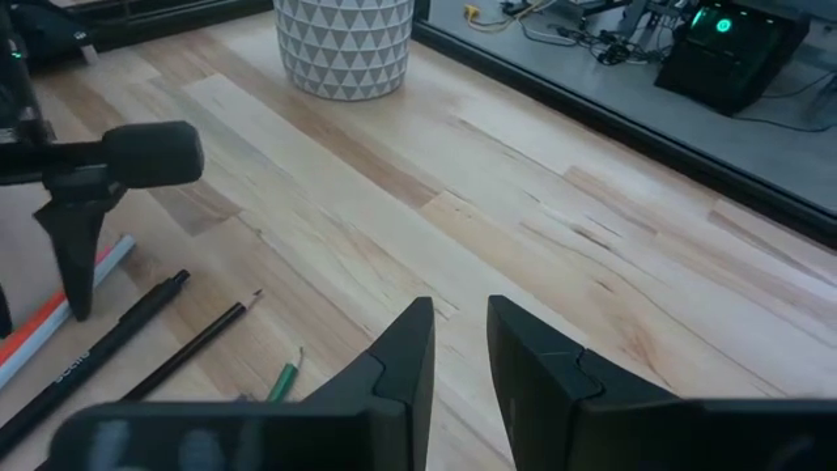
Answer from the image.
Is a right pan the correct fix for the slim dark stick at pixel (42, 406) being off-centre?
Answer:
no
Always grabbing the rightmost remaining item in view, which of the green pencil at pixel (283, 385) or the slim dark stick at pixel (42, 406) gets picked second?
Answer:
the slim dark stick
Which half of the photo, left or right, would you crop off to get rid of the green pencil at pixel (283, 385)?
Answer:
left
